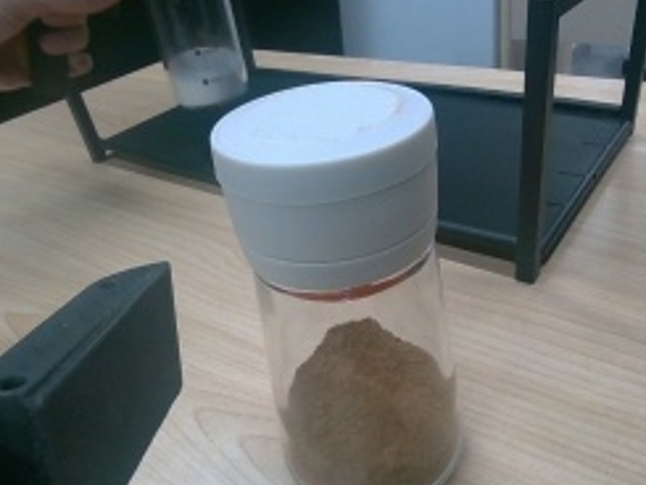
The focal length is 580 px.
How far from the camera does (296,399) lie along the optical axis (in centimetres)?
18.0

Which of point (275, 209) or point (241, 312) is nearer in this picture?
point (275, 209)

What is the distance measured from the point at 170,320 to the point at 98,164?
511 millimetres

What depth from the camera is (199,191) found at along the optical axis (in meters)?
0.47

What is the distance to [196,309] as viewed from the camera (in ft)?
1.10

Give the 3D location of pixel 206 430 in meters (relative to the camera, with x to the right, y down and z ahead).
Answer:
(-0.051, 0.083, 0.257)

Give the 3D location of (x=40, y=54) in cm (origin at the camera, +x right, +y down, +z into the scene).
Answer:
(-20.2, -13.6, 43.1)

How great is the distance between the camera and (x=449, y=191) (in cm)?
38.5

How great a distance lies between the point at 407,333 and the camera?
165mm

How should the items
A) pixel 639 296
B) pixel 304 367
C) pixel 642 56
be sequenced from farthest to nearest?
pixel 642 56, pixel 639 296, pixel 304 367

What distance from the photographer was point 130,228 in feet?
1.44

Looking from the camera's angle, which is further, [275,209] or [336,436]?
[336,436]

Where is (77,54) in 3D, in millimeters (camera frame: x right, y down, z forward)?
(-183, -142, 448)

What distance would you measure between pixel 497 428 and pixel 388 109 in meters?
0.15

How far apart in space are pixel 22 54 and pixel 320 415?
1.258ft

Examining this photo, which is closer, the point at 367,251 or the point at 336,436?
the point at 367,251

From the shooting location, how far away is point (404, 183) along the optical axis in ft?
0.44

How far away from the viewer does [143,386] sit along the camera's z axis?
0.09m

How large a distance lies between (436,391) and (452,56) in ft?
6.14

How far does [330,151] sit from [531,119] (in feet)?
0.48

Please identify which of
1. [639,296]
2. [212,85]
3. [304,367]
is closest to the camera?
[304,367]

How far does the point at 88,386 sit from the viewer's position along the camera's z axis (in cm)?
7.0

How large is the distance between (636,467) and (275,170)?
17.9cm
